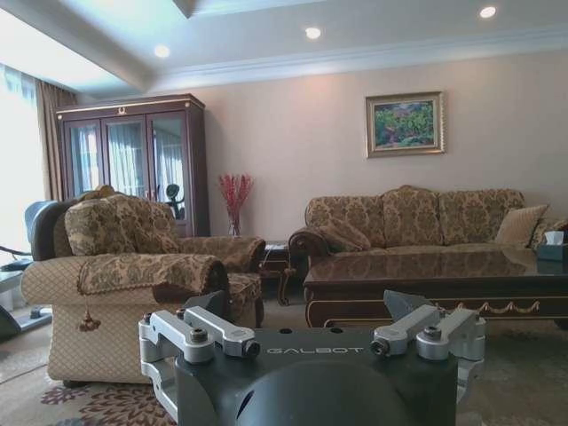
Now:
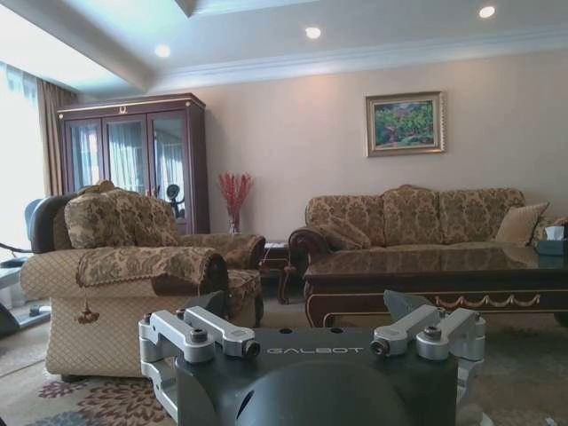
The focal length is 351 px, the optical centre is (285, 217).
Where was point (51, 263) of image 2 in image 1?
[51, 270]
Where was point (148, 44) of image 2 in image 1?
[147, 45]
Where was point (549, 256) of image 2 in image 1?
[549, 261]
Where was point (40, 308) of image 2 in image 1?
[41, 310]
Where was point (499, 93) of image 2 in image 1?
[499, 93]
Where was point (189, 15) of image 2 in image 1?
[188, 16]
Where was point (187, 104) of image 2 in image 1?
[187, 105]
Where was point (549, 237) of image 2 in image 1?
[549, 242]
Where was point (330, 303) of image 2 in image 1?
[330, 309]
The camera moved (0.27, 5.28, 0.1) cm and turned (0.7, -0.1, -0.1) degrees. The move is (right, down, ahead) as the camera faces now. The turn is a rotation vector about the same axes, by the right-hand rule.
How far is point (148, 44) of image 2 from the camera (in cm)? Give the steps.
In image 1: (147, 45)
Lens distortion: small
Without the rotation = (147, 45) rotated by (-0.7, 0.1, 0.1) degrees = (149, 50)
Disparity in y = 50 - 44 = 6 px, too small to triangulate
Estimated depth ≈ 336.5 cm
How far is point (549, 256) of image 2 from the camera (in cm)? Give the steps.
In image 1: (549, 261)
Lens distortion: small
Without the rotation = (549, 261) rotated by (-0.7, 0.1, 0.1) degrees = (550, 266)
Disparity in y = 266 - 256 = 10 px
Pixels from centre = 266 - 217 = 49 px
Depth = (focal length * move down - pixels from centre * move ahead) / disparity = (351 * 5.28 - 49 * 0.1) / 10 = (1853.28 - 4.9) / 10 = 1848.38 / 10 = 184.8 cm
